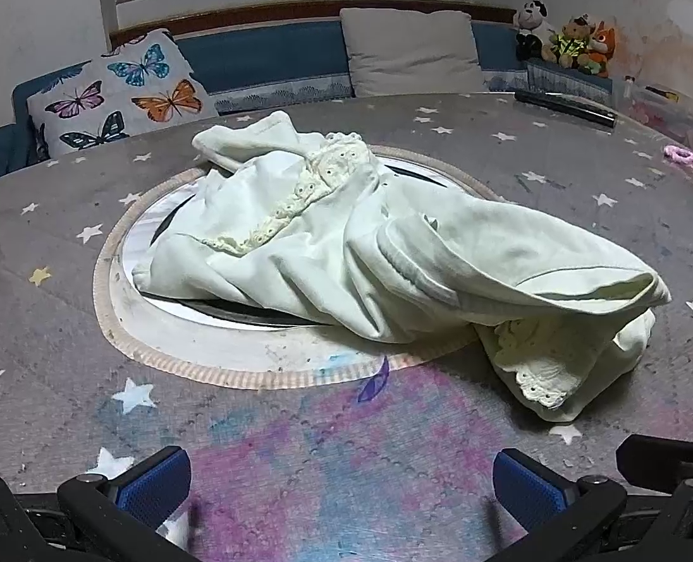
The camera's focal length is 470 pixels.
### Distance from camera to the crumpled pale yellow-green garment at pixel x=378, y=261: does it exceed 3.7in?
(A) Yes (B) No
A

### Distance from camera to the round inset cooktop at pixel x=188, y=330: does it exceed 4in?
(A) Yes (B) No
A

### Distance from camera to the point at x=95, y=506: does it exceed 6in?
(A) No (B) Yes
A

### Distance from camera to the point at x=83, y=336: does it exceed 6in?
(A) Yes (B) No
A

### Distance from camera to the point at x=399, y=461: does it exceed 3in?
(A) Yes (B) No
A

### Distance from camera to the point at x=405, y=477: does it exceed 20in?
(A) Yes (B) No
B

